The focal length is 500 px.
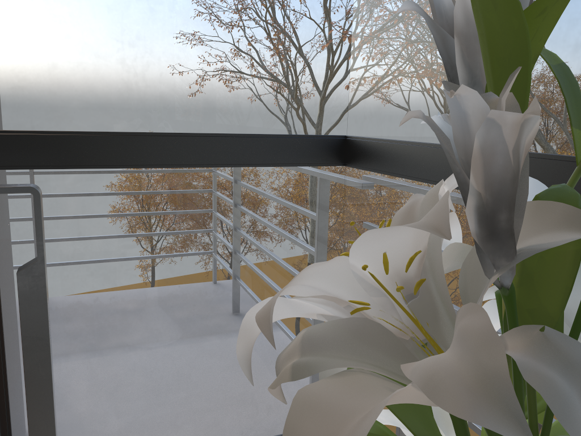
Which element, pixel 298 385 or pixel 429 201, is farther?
pixel 298 385

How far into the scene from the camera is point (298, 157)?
1487 millimetres

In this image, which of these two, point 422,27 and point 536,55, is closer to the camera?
point 536,55

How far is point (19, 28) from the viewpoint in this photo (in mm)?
3260

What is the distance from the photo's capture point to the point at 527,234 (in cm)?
27

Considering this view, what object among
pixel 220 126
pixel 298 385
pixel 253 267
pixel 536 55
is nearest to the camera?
pixel 536 55

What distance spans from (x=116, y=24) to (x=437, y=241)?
12.0 ft

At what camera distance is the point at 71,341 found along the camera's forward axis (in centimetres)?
592

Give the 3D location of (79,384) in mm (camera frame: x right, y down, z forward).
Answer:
(-2271, 1848, 5420)

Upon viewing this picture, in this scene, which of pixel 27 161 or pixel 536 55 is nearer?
pixel 536 55

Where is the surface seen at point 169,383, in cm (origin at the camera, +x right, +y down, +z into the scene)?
(-143, 201, 593)

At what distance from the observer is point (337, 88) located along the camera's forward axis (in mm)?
4227

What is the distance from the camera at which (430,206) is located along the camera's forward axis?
12.8 inches

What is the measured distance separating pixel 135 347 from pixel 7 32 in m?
4.05

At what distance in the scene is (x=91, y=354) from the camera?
5815 mm

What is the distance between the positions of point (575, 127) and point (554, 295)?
0.51ft

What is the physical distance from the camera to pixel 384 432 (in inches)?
16.9

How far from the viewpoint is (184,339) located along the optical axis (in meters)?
6.54

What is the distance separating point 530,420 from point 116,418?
6.04 m

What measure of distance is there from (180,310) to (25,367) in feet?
19.3

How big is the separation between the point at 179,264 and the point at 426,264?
3.54 m

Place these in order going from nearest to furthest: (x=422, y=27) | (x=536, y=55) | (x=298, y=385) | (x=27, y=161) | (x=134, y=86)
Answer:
1. (x=536, y=55)
2. (x=27, y=161)
3. (x=134, y=86)
4. (x=298, y=385)
5. (x=422, y=27)

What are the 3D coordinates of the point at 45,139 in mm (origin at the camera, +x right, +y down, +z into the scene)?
(-595, -179, 1223)
